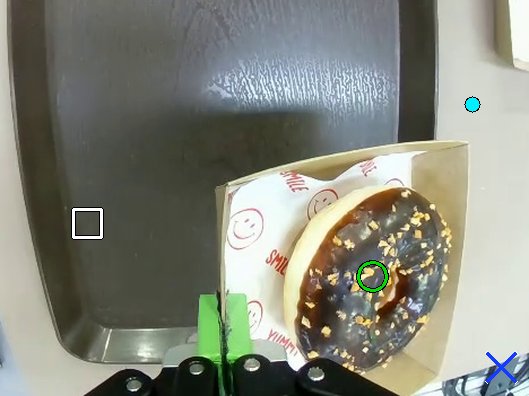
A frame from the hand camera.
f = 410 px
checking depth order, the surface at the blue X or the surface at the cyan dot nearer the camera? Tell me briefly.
Going with the surface at the cyan dot.
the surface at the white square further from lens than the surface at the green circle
Yes
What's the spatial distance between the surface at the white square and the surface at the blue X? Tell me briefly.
Somewhere around 27.8in.
